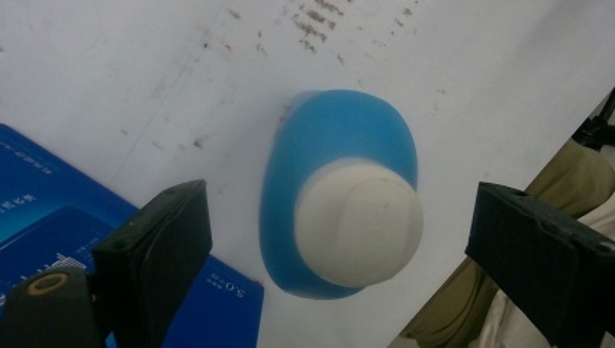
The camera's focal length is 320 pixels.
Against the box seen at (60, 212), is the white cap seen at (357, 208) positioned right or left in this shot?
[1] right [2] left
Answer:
[1]
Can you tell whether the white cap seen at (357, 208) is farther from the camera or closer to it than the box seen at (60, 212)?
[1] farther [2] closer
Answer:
[2]
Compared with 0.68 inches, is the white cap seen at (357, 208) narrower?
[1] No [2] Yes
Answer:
[1]
